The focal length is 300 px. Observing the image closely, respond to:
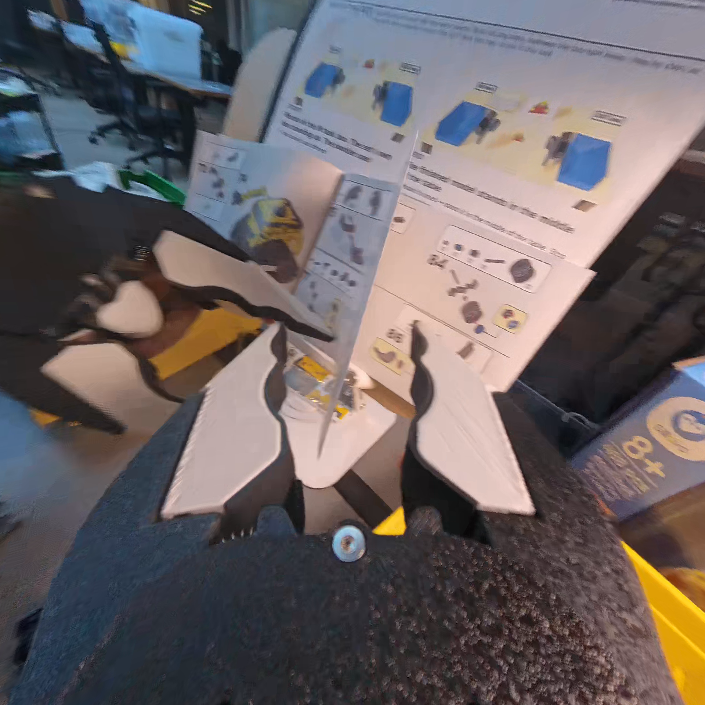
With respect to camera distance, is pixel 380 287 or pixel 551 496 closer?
pixel 551 496

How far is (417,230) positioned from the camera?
0.209 m

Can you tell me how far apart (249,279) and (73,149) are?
167.63 inches

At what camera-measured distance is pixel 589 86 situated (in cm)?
16.3

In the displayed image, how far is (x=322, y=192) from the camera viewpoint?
0.792 ft

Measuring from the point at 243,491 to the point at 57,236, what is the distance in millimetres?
144

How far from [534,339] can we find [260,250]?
0.224 m

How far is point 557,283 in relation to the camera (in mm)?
173

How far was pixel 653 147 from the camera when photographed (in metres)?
0.152

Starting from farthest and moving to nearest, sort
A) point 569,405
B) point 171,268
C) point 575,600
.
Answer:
point 569,405
point 171,268
point 575,600

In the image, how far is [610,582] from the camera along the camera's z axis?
0.050m

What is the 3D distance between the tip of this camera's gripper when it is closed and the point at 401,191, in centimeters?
12.0

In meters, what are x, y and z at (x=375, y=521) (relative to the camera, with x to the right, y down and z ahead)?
(0.024, 0.178, 0.312)

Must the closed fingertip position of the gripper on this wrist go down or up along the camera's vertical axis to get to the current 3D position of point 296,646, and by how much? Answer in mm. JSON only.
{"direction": "down", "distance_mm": 55}

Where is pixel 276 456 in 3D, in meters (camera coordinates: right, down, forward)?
(-0.018, 0.025, 0.071)

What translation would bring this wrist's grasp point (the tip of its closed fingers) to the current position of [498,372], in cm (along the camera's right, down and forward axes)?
(9.4, 2.8, 3.7)

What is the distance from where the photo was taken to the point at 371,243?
8.81 inches

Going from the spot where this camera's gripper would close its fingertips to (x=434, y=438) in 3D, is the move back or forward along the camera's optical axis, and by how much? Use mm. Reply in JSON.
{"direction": "back", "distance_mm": 77}

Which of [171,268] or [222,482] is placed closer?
[222,482]

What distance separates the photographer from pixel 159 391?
0.452 ft

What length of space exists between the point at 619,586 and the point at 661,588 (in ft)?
0.937

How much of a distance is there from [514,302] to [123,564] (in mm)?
205

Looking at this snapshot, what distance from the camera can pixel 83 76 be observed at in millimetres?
3150

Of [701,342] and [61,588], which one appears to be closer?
[61,588]

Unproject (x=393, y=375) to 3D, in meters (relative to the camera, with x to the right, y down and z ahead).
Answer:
(0.030, 0.017, 0.220)

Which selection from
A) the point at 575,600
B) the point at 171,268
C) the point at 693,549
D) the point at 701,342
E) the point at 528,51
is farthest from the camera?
the point at 701,342

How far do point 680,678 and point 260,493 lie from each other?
0.368 meters
